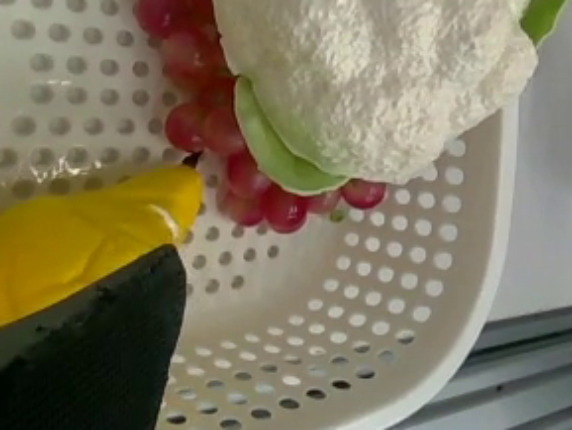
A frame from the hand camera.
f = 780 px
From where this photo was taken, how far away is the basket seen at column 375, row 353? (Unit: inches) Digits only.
11.8
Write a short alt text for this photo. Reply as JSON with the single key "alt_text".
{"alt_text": "Close-up view into a white perforated basket holding imitation produce, with a dark gripper finger at the lower left."}
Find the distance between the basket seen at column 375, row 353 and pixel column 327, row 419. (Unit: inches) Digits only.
1.7
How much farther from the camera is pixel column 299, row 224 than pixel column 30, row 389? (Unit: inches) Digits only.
8.2
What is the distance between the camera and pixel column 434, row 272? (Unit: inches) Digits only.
12.4
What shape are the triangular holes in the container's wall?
They're round, not triangular.
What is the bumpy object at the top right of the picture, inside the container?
It is a white cauliflower with green leaves, probably a toy one.
